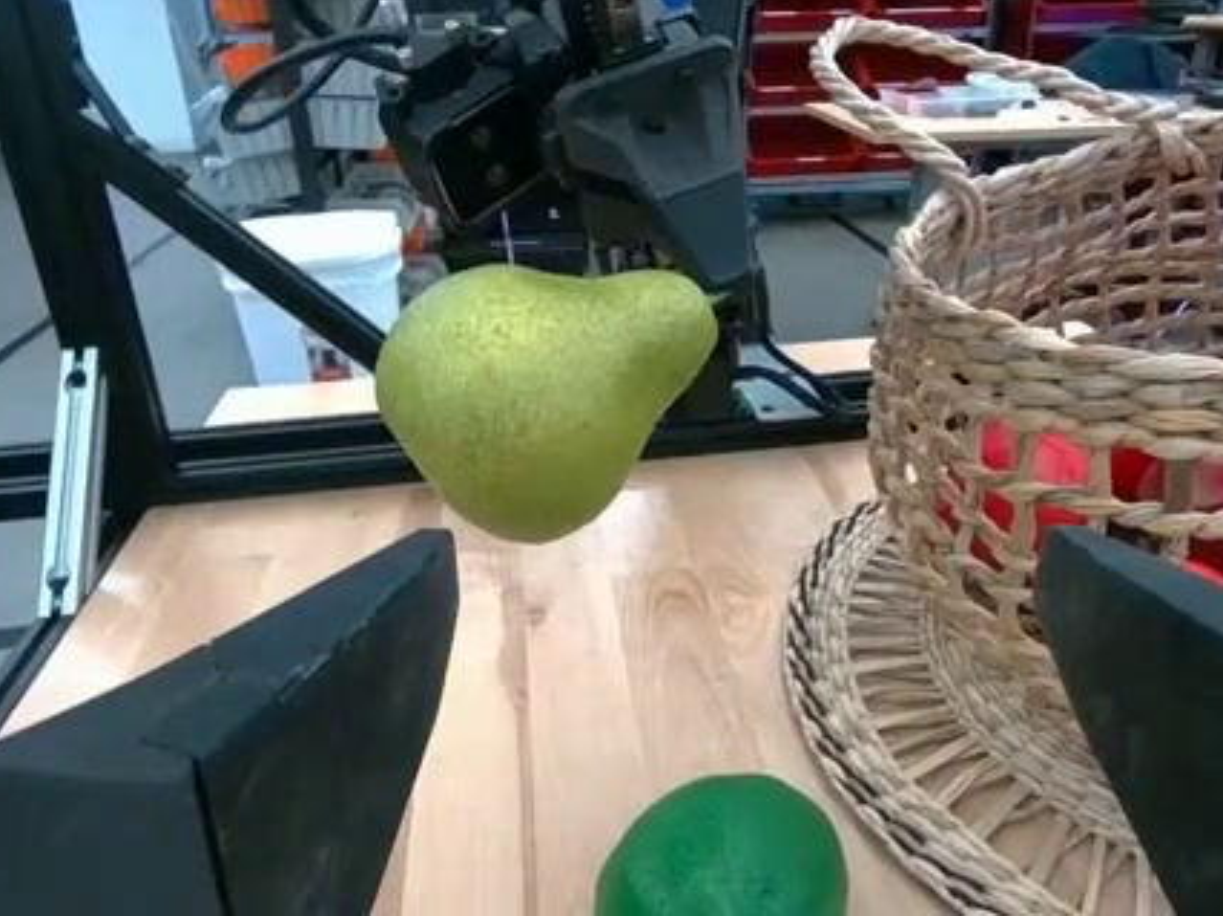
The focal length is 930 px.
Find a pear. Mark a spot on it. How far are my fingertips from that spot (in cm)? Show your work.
Where the fingertips would meet: pixel (745, 561), depth ≈ 10.9 cm
Pear: pixel (523, 400), depth ≈ 22.9 cm
Forward = object depth − fingertip depth = 22.9 − 10.9 = 12.0 cm
Right of the fingertips ≈ -4.3 cm
Down from the fingertips ≈ -1.9 cm
Total distance = √(forward² + right² + down²) = √(12.0² + (-4.3)² + (-1.9)²) = 12.9 cm
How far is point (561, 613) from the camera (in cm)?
46.5
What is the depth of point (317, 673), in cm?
7.2
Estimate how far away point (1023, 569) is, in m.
0.307
